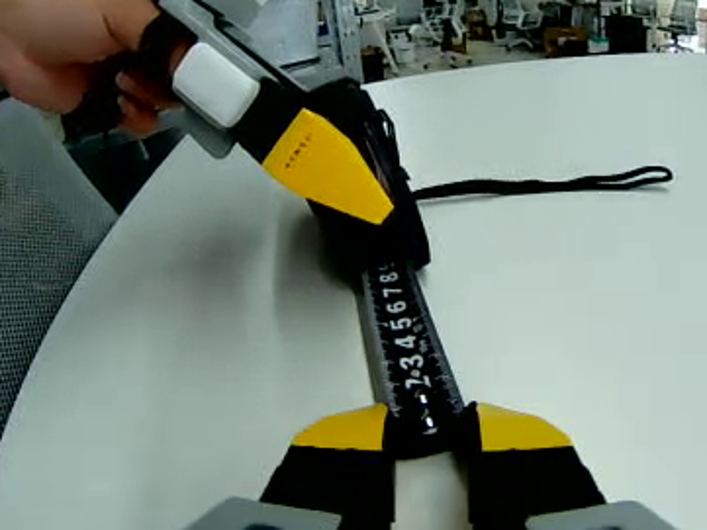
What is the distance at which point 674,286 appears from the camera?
0.145 meters

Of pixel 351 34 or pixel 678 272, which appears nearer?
pixel 678 272

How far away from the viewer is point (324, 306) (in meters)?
0.194

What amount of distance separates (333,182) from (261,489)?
11.5cm

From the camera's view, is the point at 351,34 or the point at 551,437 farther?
the point at 351,34

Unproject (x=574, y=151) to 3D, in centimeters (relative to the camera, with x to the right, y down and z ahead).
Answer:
(16.7, -8.5, 27.3)

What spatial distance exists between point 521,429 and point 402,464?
47mm

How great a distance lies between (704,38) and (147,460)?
631.3 cm

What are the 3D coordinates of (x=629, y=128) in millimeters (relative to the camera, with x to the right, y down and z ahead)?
(244, -120, 294)

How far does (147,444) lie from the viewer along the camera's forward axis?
14.3 cm

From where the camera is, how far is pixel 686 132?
270 mm

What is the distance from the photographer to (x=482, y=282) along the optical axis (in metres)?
0.183

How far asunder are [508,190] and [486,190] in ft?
0.045

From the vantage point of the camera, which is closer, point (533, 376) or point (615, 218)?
point (533, 376)

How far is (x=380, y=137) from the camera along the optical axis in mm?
175

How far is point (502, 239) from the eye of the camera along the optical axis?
206 millimetres

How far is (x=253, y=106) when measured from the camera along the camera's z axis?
148mm
